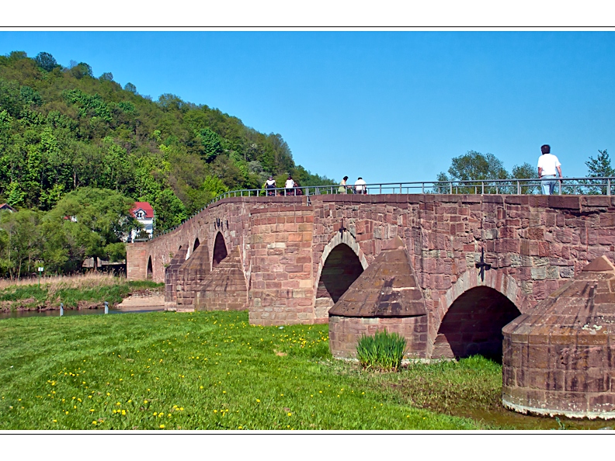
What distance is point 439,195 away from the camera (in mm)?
17721

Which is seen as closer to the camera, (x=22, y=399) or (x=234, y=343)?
(x=22, y=399)

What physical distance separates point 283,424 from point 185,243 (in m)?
38.7

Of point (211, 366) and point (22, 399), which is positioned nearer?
point (22, 399)

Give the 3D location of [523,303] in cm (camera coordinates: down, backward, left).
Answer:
(123, -1461, -361)

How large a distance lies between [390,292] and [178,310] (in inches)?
771

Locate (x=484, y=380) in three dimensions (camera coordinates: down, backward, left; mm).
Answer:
(2714, -15800, -3204)

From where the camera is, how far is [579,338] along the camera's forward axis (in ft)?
40.0

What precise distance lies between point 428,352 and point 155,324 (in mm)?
12699

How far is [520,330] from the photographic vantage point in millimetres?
12823

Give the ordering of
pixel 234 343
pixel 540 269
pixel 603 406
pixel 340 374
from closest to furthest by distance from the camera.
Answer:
pixel 603 406 → pixel 540 269 → pixel 340 374 → pixel 234 343

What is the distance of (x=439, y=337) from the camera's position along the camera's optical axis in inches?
717

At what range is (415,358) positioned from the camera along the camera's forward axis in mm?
18283

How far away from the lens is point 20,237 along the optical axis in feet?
180

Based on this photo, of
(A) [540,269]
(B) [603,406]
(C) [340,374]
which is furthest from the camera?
(C) [340,374]

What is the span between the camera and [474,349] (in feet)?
60.5

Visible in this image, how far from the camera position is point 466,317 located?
1819 centimetres

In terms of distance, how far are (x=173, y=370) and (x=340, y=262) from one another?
29.3 ft

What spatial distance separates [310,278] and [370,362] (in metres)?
8.90

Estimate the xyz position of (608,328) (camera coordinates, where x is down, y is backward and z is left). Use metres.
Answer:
(1.35, -12.07, -4.15)

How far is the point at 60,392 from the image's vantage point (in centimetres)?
1551

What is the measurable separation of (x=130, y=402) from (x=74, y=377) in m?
2.96

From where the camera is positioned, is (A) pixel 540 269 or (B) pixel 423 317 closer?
(A) pixel 540 269
